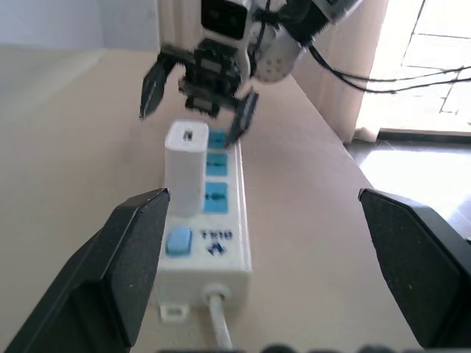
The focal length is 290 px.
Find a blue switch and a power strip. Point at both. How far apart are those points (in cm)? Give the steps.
Blue switch: at (179, 239), depth ≈ 15.8 cm
Power strip: at (204, 261), depth ≈ 15.1 cm
Offset in the image plane ≈ 1.8 cm
Depth offset = 15.8 − 15.1 = 0.7 cm
Straight-line distance = √(offset in the image plane² + depth offset²) = √(1.8² + 0.7²) = 1.9 cm
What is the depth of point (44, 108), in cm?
38.1
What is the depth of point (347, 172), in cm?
29.7
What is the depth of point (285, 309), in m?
0.169
